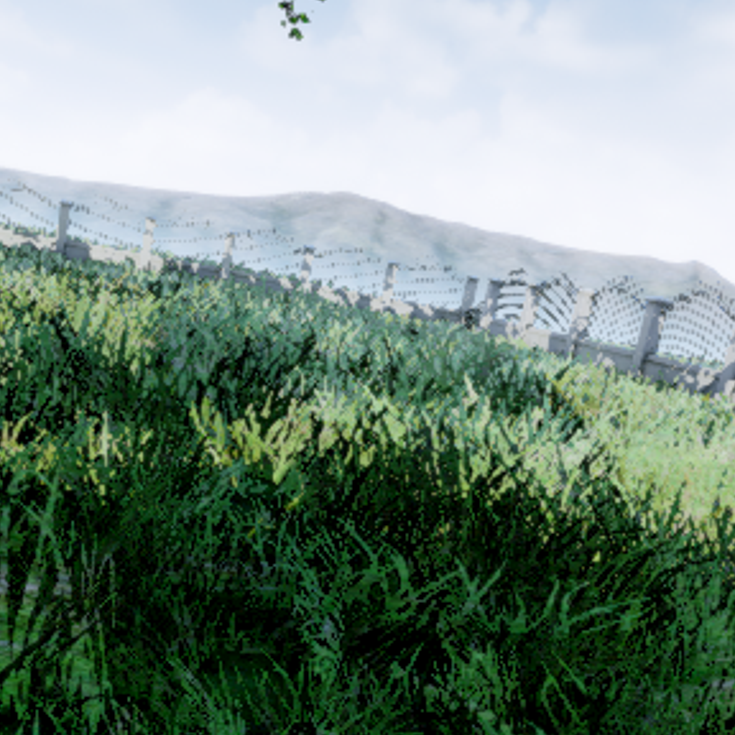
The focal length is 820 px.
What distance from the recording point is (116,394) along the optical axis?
6430 mm

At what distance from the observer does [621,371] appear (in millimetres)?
21172

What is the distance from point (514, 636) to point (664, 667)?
2.24 feet

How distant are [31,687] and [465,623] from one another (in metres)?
1.80

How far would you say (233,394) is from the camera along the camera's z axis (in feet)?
23.2

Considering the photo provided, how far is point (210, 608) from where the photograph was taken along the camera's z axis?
11.2 ft

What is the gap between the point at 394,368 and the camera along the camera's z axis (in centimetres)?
976

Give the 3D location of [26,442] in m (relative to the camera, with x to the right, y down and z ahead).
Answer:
(-2.22, 0.49, 5.02)

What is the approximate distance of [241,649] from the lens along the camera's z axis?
3184 mm

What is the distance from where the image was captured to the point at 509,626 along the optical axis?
12.6 feet

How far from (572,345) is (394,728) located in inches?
869

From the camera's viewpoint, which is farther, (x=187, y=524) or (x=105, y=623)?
(x=187, y=524)

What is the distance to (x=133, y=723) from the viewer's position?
2.28m

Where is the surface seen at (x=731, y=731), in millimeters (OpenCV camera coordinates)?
(1324, 1363, 3204)

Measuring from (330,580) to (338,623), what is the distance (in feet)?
1.13

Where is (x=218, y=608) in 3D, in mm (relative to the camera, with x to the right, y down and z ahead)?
(-657, 1045, 3423)

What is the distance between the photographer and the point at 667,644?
3.43 m

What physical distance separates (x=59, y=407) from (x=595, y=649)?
3.93 meters

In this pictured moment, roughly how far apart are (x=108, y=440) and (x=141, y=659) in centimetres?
284
